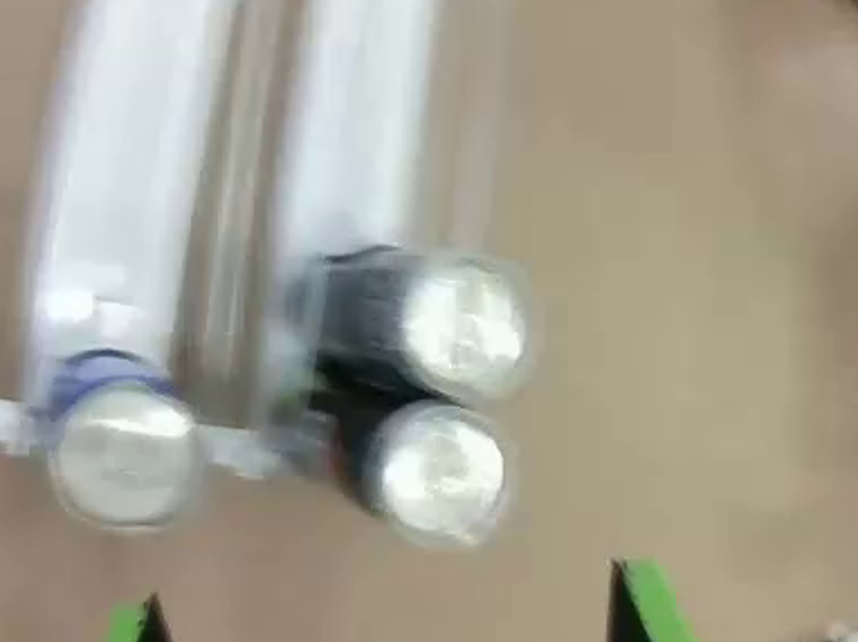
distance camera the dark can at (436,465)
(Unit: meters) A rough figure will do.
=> 0.30 m
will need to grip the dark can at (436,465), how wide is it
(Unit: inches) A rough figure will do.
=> 2 in
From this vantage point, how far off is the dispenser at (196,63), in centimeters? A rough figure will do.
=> 38 cm
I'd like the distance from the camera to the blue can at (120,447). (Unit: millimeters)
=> 255 mm
